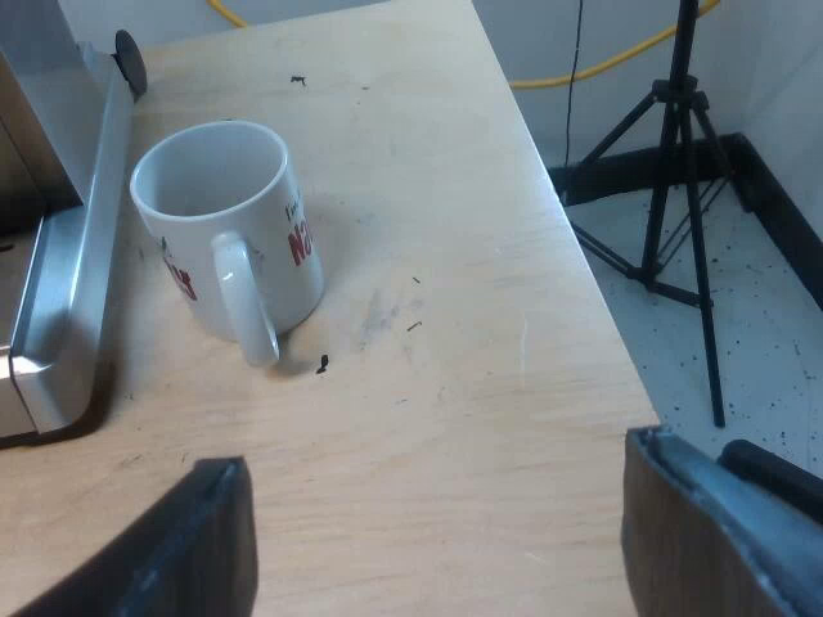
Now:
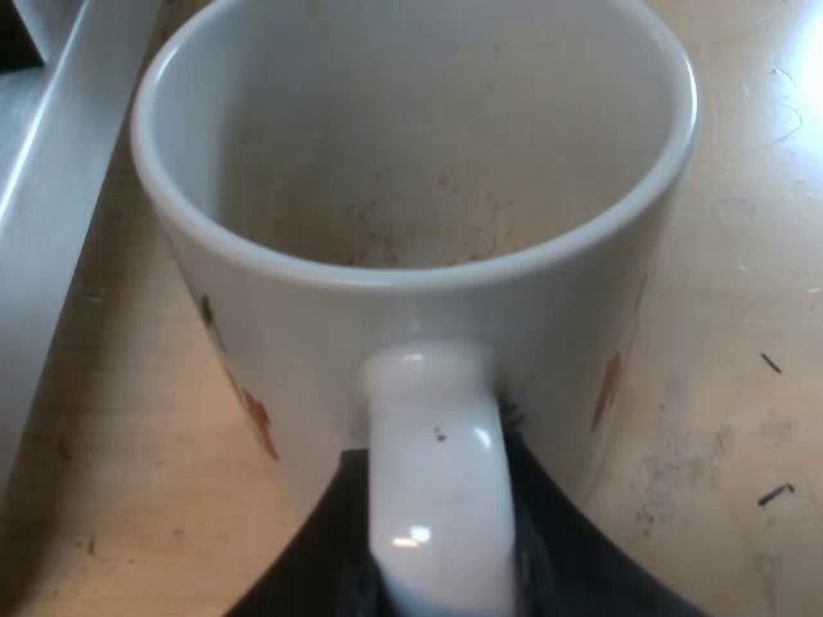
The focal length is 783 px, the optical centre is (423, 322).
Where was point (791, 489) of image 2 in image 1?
[420, 323]
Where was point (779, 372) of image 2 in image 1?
[420, 282]
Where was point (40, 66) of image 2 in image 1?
[82, 204]
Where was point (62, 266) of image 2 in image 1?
[101, 285]
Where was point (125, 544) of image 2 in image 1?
[145, 393]
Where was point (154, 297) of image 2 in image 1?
[141, 301]
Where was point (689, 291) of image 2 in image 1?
[384, 257]
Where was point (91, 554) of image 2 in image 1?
[131, 399]
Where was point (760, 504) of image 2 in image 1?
[407, 330]
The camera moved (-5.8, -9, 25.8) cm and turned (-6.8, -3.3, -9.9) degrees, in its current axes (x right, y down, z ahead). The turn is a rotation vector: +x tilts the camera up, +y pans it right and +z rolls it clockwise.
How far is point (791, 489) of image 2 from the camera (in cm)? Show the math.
In image 1: (420, 323)
Lens distortion: small
Without the rotation = (420, 323) rotated by (6.8, 3.3, 9.9) degrees = (473, 233)
Parallax in x = 473 - 791 = -318 px
Pixels from centre = 473 - 423 = 50 px
Depth = (focal length * move right - pixels from centre * move ahead) / parallax = (783 * (-5.8) - 50 * 25.8) / (-318) = (-4541.4 - 1290) / (-318) = -5831.4 / (-318) = 18.3 cm
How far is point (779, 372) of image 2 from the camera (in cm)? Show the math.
In image 1: (420, 282)
Lens distortion: small
Without the rotation = (420, 282) rotated by (6.8, 3.3, 9.9) degrees = (480, 192)
Parallax in x = 480 - 779 = -299 px
Pixels from centre = 480 - 423 = 57 px
Depth = (focal length * move right - pixels from centre * move ahead) / parallax = (783 * (-5.8) - 57 * 25.8) / (-299) = (-4541.4 - 1470.6) / (-299) = -6012 / (-299) = 20.1 cm
